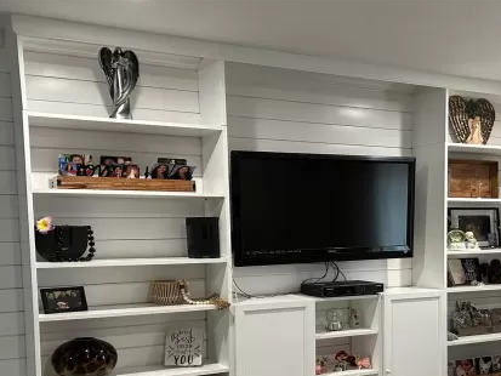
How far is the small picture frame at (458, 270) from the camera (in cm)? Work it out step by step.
Opposite edges: (453, 258), (460, 285)
Physical size ≈ 17.6 cm
Apparent size = √((460 − 453)² + (285 − 258)²) = 28 px
Focal length ≈ 680 px
Depth = focal length × physical size / apparent size = 680 × 17.6 / 28 = 427.4 cm
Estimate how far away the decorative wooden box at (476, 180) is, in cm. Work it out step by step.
Opposite edges: (448, 179), (498, 179)
Physical size ≈ 32.7 cm
Apparent size = 498 − 448 = 50 px
Depth = focal length × physical size / apparent size = 680 × 32.7 / 50 = 444.7 cm
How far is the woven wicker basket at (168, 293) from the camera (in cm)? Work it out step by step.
Opposite edges: (148, 295), (182, 295)
Physical size ≈ 16.5 cm
Apparent size = 182 − 148 = 34 px
Depth = focal length × physical size / apparent size = 680 × 16.5 / 34 = 330.0 cm
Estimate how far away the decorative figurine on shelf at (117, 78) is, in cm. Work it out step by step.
Opposite edges: (117, 47), (117, 118)
Physical size ≈ 33.0 cm
Apparent size = 118 − 47 = 71 px
Depth = focal length × physical size / apparent size = 680 × 33.0 / 71 = 316.1 cm
